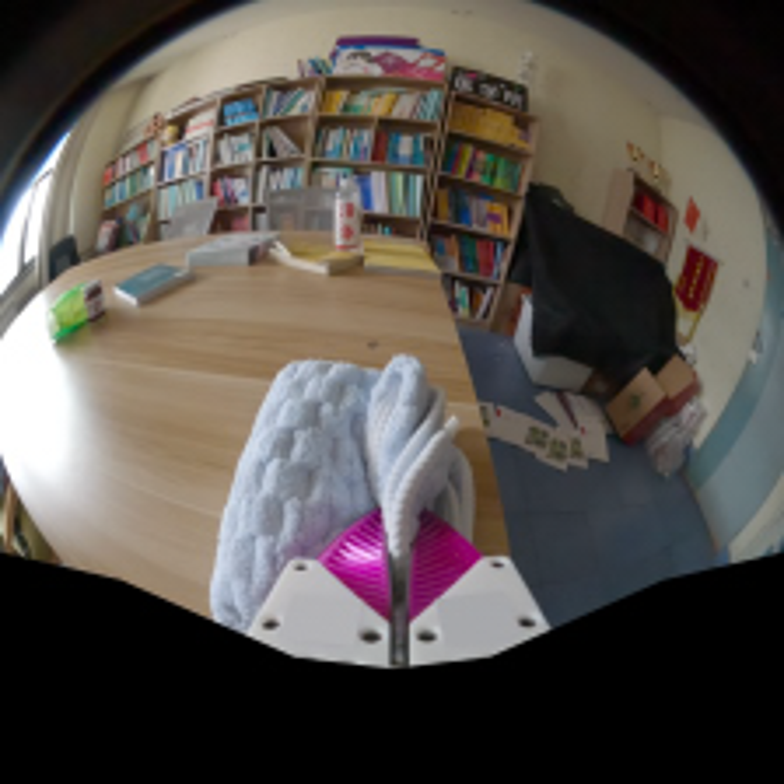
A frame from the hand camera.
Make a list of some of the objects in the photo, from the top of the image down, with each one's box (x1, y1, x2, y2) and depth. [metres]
- wooden bookshelf: [308, 74, 448, 238], 1.856 m
- wooden bookshelf: [168, 77, 322, 234], 1.772 m
- white bottle: [336, 175, 360, 252], 0.661 m
- black cloth: [508, 186, 679, 385], 1.475 m
- yellow book: [486, 203, 508, 234], 1.737 m
- yellow book: [364, 238, 441, 280], 0.739 m
- yellow book: [270, 242, 364, 276], 0.676 m
- teal book: [116, 266, 192, 304], 0.523 m
- brown cardboard box: [606, 368, 668, 444], 1.265 m

